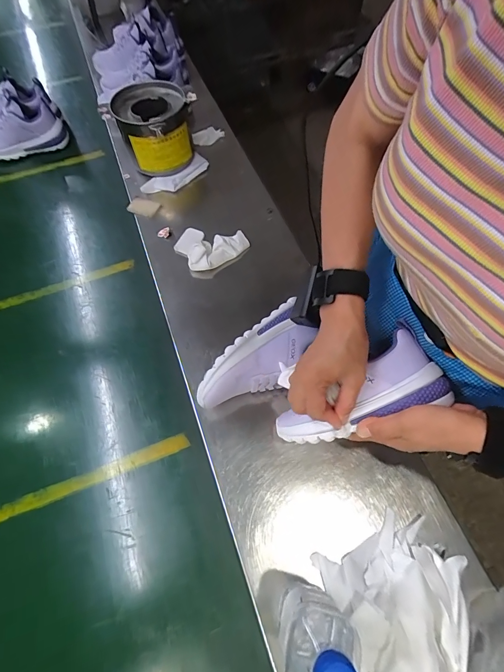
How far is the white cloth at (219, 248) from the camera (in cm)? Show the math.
Endpoints: (174, 246), (247, 250)
True size ~ 13.6 cm
Size in the image = sqrt((247 - 174)**2 + (250 - 246)**2) = 73 px
Focal length ~ 330 px
Depth = focal length * true size / size in the image = 330 * 13.6 / 73 = 61.5 cm
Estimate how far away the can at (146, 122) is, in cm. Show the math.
Endpoints: (151, 81), (151, 176)
True size ~ 19.9 cm
Size in the image = 176 - 81 = 95 px
Depth = focal length * true size / size in the image = 330 * 19.9 / 95 = 69.1 cm
